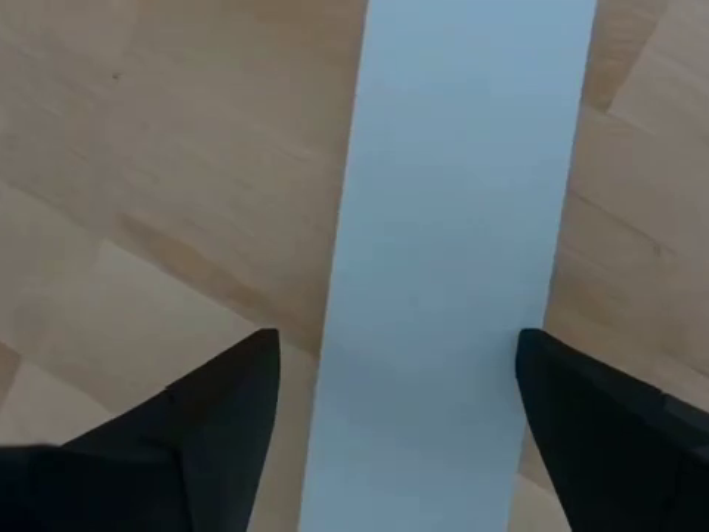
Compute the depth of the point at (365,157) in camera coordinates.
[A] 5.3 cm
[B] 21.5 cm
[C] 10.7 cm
[C] 10.7 cm
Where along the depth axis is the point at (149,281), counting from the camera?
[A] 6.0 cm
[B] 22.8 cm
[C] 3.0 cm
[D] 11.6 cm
[D] 11.6 cm
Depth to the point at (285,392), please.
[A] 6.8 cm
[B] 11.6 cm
[B] 11.6 cm
